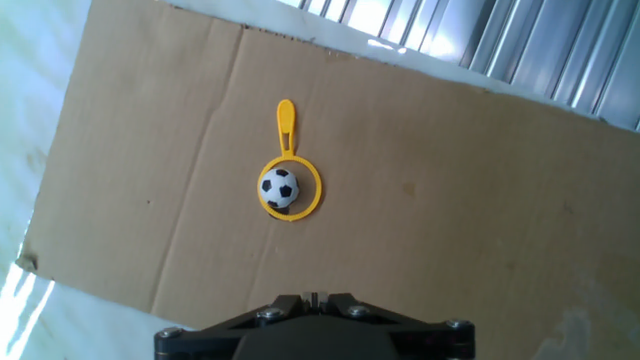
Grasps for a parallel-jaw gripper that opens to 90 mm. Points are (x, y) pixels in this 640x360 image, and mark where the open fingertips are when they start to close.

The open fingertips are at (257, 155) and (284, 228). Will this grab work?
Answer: Yes

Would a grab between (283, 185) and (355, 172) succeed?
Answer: No

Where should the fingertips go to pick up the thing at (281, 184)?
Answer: [[277, 156], [287, 217]]

